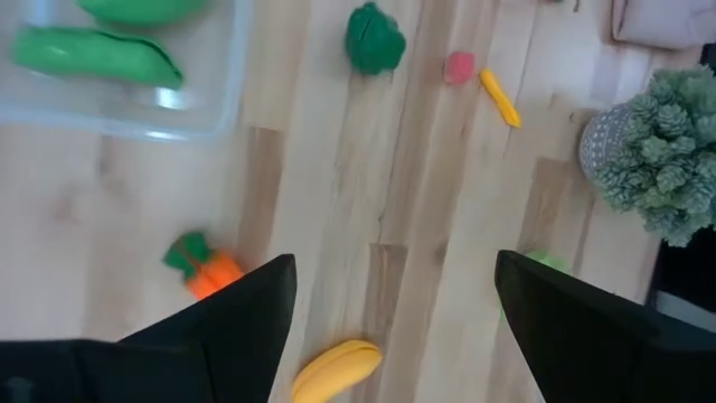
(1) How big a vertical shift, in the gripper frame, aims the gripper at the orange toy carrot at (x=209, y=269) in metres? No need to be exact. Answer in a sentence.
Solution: The vertical component of the orange toy carrot at (x=209, y=269)'s offset from the gripper axis, in the wrist image, is 0.08 m down.
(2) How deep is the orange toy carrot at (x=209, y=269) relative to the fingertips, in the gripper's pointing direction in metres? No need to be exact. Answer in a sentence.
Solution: The remaining forward travel before the fingers are even with the orange toy carrot at (x=209, y=269) is 0.14 m.
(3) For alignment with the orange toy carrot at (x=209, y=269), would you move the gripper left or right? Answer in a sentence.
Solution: From the hand's current position, the orange toy carrot at (x=209, y=269) is to the left.
